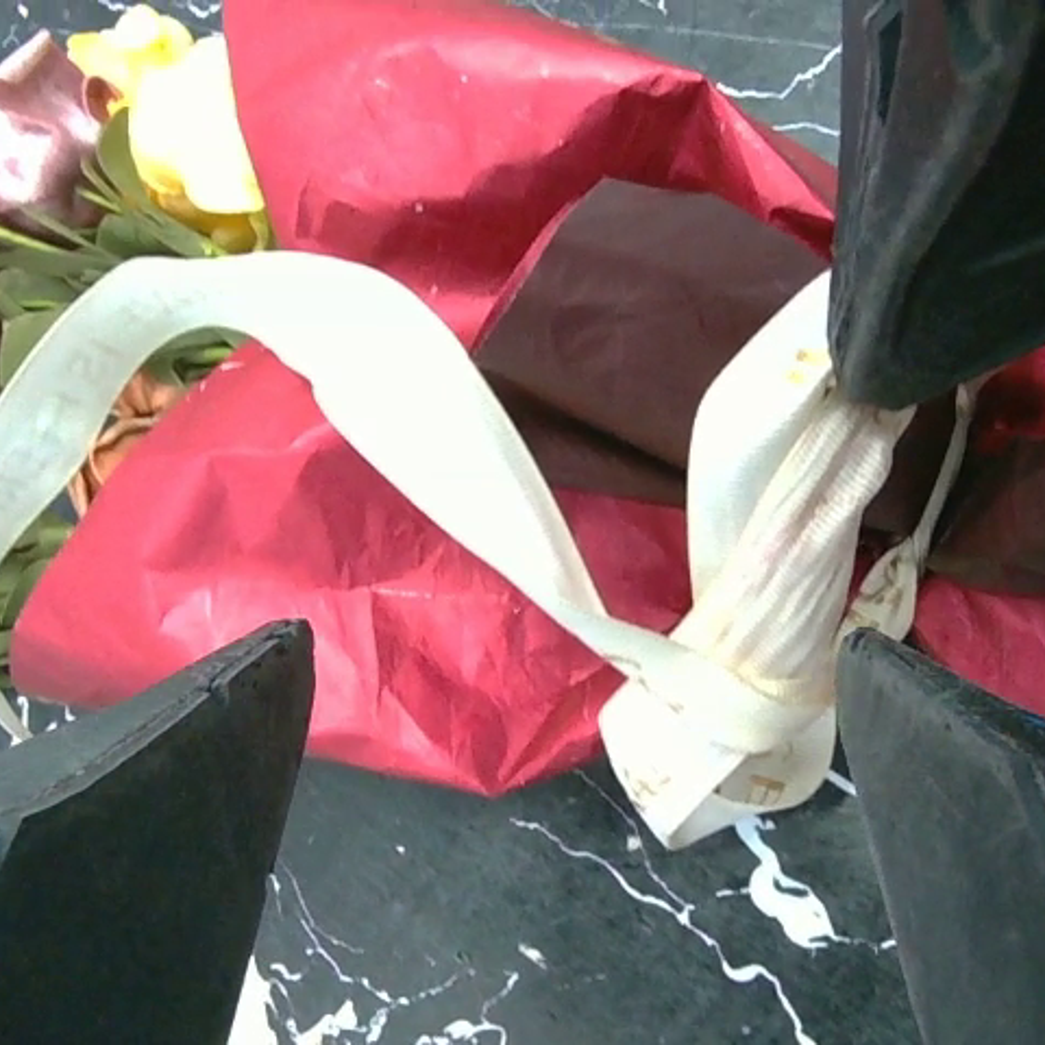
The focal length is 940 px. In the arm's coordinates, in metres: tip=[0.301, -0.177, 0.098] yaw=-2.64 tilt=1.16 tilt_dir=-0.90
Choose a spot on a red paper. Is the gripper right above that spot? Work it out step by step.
Red paper: pixel (438, 114)
Going straight down, the gripper lands at: (575, 645)
Error right in the picture ≈ -0.029 m
Error up in the picture ≈ 0.107 m
Picture right, in the arm's axes = (cos(yaw), sin(yaw)) = (cos(-2.64), sin(-2.64)) = (-0.877, -0.481)
Picture up, in the arm's axes = (-sin(yaw), cos(yaw)) = (0.481, -0.877)
Move = error right · picture right + error up · picture up = -0.029 · (-0.877, -0.481) + 0.107 · (0.481, -0.877) = (0.077, -0.080) m
Goal = tip + move = (0.301, -0.177) + (0.077, -0.080) = (0.378, -0.257) m
Length of the move = √(0.077² + (-0.080)²) = 0.111 m
Lined up (within 0.02 m)? 0.111 ≥ 0.02, so no
